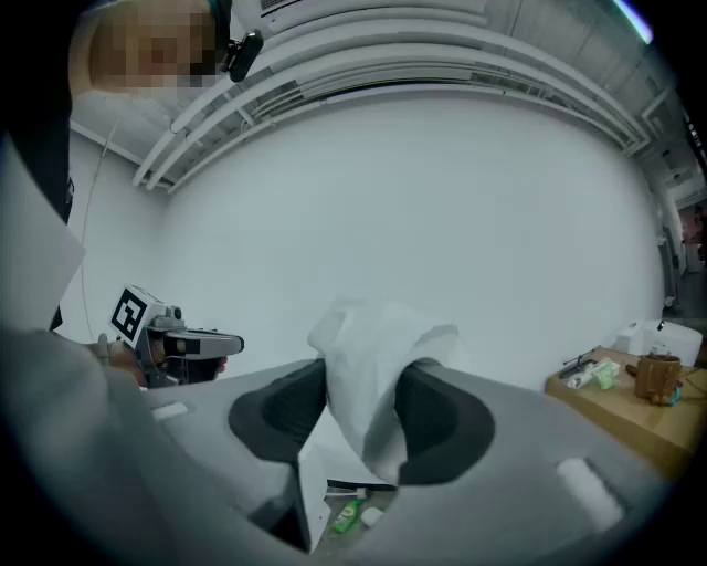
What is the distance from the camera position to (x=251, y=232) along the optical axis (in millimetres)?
826

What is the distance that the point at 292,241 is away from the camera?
0.784 meters

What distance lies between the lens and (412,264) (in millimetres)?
704

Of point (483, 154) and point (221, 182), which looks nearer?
point (483, 154)

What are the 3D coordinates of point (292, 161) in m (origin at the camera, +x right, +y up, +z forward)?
(-0.372, 0.697, 0.846)

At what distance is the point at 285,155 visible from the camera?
86.1 centimetres

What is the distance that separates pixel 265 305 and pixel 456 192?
1.112m

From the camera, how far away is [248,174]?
0.888 meters

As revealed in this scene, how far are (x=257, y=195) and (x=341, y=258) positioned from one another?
66.3 cm

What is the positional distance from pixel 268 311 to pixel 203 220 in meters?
0.871

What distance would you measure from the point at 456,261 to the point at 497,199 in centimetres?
45.8

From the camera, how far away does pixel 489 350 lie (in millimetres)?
613

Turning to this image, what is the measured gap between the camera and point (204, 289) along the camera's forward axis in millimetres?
841

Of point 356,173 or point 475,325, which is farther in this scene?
point 356,173

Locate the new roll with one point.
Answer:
[373,355]

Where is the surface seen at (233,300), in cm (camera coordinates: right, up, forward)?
(-66.4, -11.8, 79.8)

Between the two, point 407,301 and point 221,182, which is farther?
point 221,182

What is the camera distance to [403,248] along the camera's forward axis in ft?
2.350
